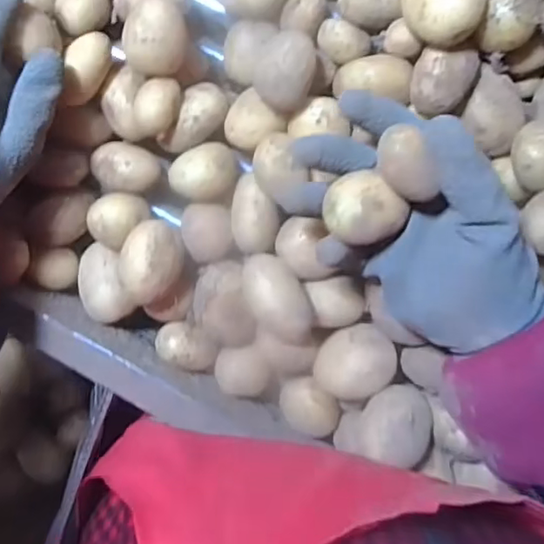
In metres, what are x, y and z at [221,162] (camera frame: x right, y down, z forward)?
(-0.037, -0.078, 0.383)

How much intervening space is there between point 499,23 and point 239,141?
17.1cm

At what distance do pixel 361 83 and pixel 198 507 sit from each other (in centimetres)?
25.7

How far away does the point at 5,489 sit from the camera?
592 millimetres

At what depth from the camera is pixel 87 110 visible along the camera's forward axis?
37.6cm

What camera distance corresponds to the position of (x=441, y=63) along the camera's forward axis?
339 mm

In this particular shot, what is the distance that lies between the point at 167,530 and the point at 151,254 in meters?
0.17

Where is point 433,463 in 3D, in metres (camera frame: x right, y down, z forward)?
(0.105, 0.123, 0.425)

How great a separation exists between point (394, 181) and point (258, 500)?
0.17m

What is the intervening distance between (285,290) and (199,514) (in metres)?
0.15

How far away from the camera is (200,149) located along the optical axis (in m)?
0.38

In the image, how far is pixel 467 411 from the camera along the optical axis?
13.41 inches

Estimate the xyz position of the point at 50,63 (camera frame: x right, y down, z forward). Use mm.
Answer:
(-135, -128, 320)

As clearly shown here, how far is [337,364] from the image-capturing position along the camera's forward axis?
1.337ft

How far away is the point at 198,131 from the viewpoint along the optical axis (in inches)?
14.66

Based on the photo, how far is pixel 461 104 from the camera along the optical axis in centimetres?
35.9

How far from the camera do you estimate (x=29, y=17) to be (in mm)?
316

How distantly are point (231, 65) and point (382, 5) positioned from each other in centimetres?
10.5
